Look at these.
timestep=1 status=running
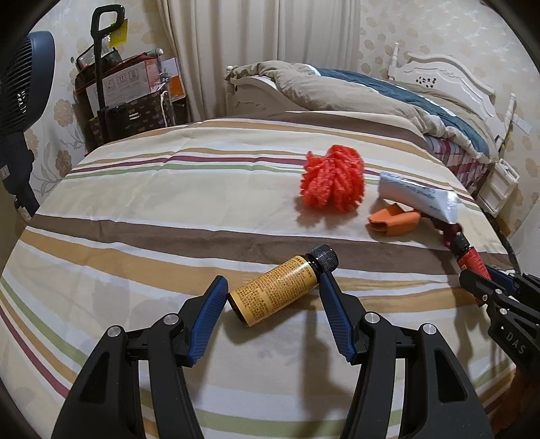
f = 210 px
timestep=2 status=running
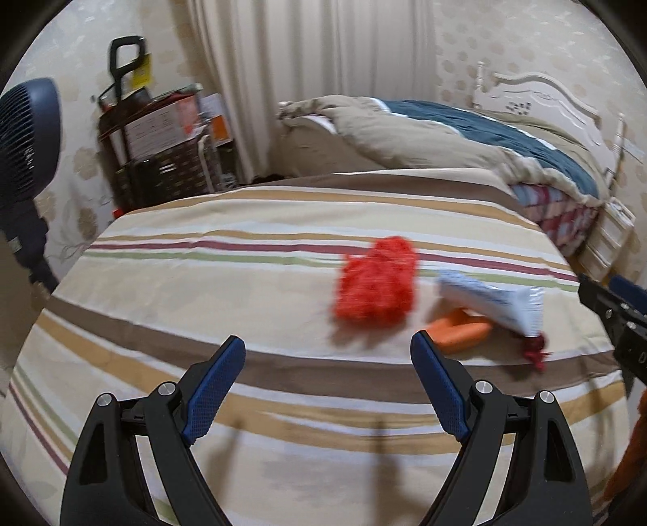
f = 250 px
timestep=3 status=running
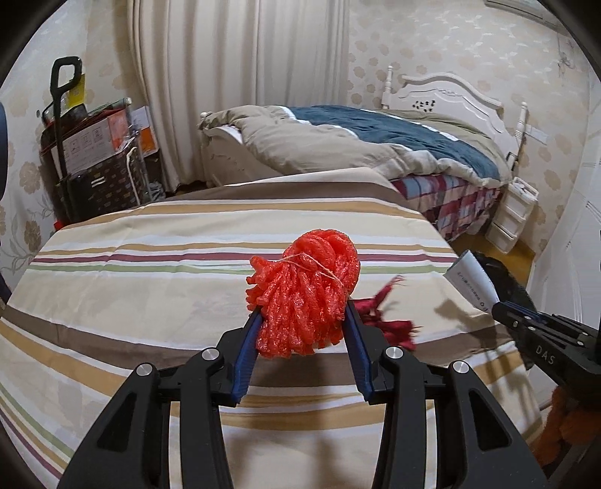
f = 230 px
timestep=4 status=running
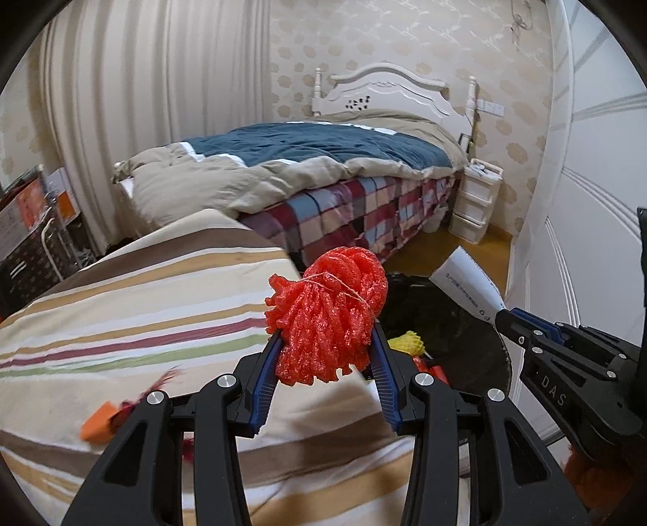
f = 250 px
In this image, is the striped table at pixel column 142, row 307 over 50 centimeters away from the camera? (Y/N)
N.
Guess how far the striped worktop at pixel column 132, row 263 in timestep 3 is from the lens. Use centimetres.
It's about 24 centimeters away.
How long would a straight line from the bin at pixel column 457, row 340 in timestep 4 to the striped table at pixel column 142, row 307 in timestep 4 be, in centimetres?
The distance is about 46 centimeters.
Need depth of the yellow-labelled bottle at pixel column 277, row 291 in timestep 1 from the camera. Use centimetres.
That's 11 centimeters.
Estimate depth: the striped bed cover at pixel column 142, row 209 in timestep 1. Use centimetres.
19 centimeters or so.
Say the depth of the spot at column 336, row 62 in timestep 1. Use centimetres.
167 centimeters, roughly.
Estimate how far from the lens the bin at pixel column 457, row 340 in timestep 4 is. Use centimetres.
Somewhere near 36 centimeters.
